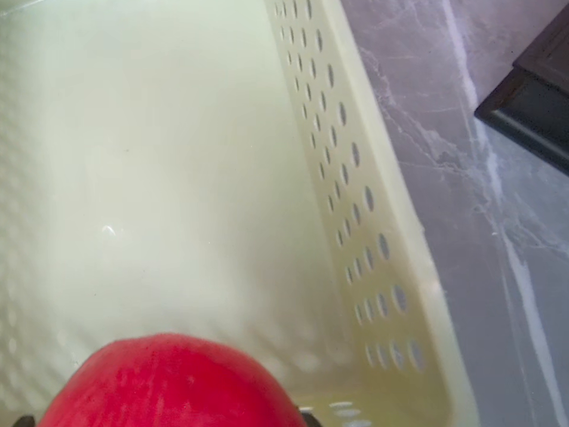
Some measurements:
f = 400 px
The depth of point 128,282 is 19.4 cm.
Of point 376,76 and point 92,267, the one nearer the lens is point 92,267.
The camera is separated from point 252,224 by 20.5 cm.
